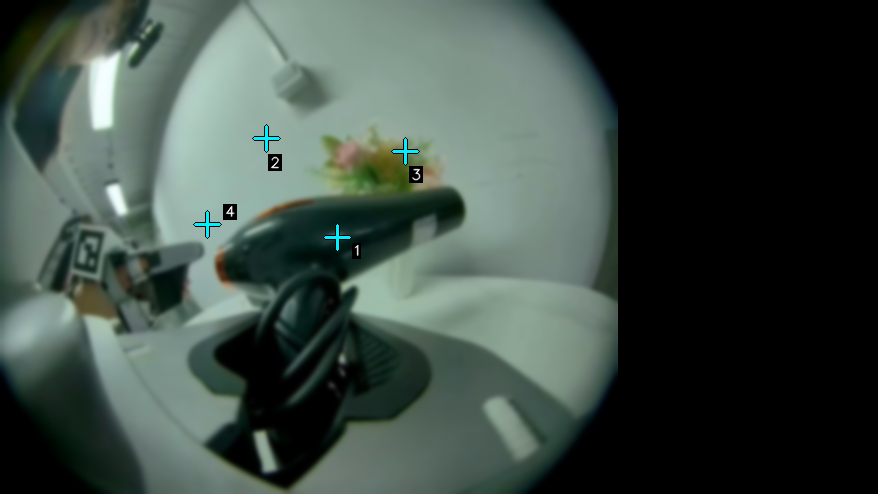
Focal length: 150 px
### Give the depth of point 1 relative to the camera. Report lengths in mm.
100 mm

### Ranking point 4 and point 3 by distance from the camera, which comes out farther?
point 4

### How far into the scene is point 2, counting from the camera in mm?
373 mm

